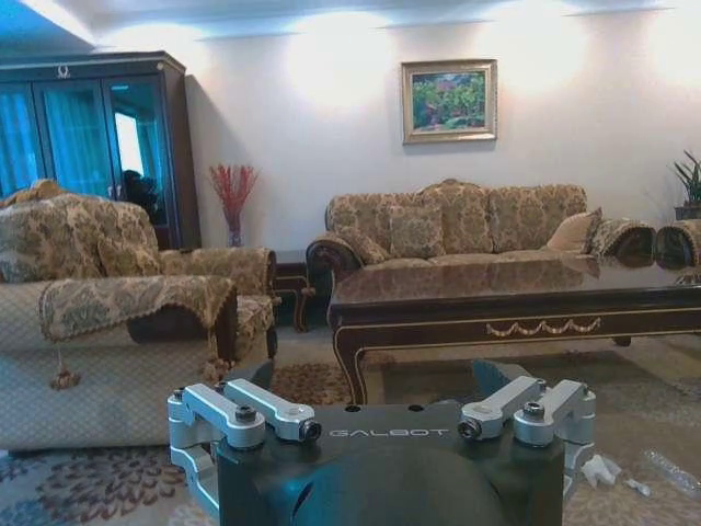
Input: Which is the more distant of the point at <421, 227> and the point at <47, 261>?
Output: The point at <421, 227>
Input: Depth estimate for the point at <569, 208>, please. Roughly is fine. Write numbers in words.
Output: Three hundred thirty-seven centimetres
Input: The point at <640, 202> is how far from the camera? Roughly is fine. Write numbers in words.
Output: Three hundred sixty-nine centimetres
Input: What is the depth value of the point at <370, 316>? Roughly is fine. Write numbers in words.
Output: One hundred seventy-two centimetres
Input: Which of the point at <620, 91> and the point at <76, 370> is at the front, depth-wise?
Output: The point at <76, 370>
